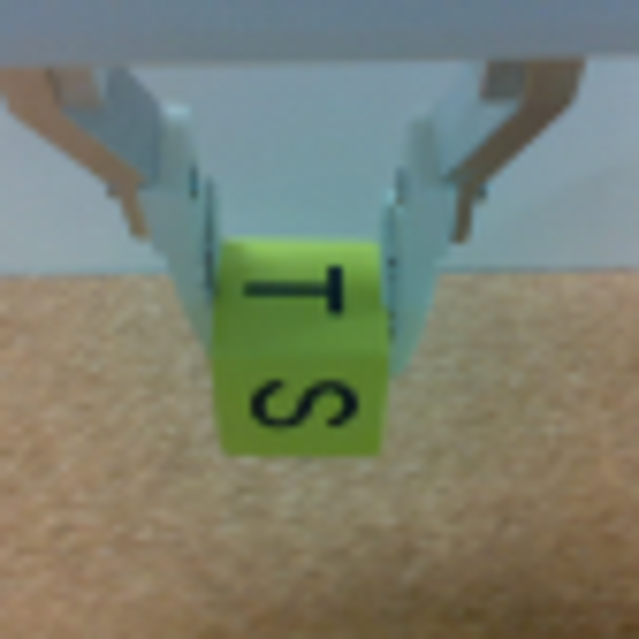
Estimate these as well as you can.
distance from camera to the point at [87, 254]? Report lengths in cm.
37.5
How distant is the point at [338, 133] from the point at [155, 414]? Report lengths in cm.
15.0
What's the camera depth reading for the point at [338, 133]? Report lengths in cm.
36.3
How far into the scene is the point at [155, 414], counting from the camera? Report lengths in cm.
31.5
Is the point at [399, 79] more in the foreground than the point at [193, 536]? Return a boolean.
false
